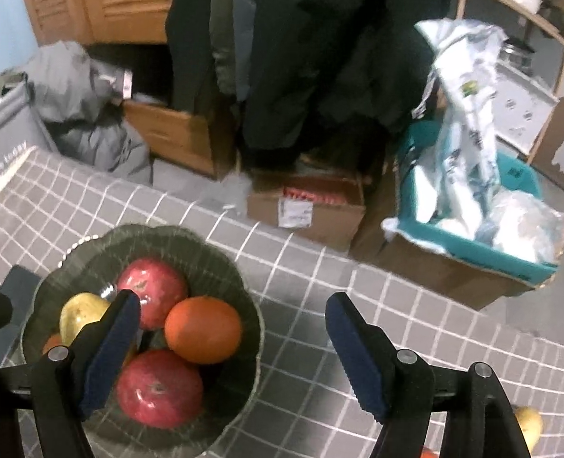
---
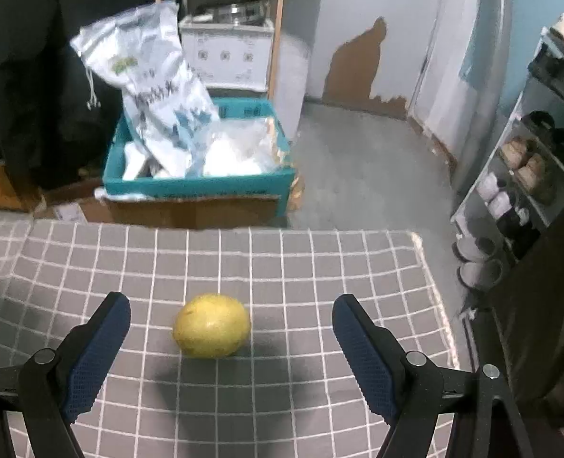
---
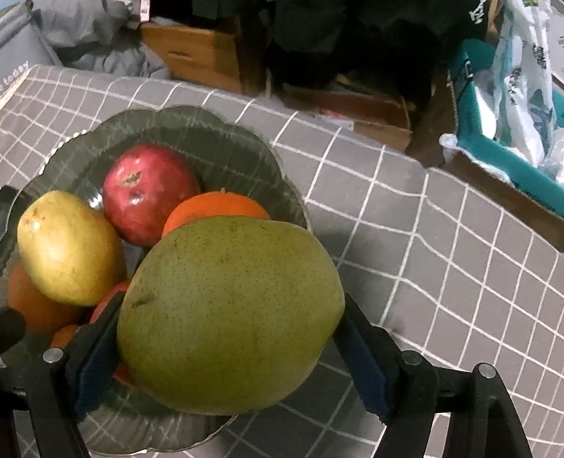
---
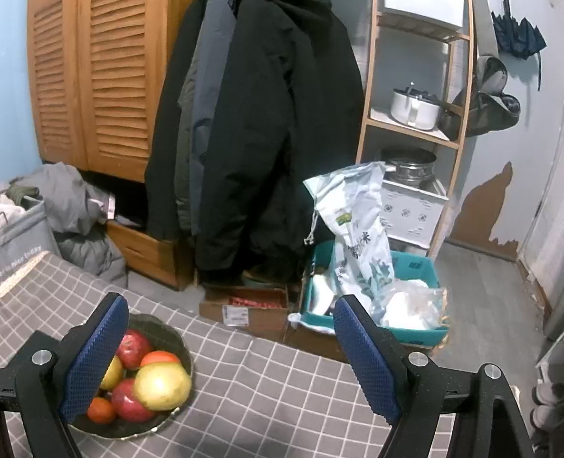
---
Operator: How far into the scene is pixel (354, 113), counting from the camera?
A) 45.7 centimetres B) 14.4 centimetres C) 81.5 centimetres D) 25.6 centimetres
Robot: C) 81.5 centimetres
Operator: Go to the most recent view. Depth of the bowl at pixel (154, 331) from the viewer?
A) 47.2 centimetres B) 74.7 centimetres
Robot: A) 47.2 centimetres
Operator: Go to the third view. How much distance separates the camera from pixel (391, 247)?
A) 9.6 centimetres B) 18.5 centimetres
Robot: B) 18.5 centimetres
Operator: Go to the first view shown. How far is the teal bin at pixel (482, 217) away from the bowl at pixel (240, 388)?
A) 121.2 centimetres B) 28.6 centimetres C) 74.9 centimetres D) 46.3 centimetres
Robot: D) 46.3 centimetres
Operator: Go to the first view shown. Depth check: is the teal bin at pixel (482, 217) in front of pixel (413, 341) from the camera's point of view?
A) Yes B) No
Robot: B) No
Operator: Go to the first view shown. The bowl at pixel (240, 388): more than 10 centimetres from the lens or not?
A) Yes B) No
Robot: A) Yes
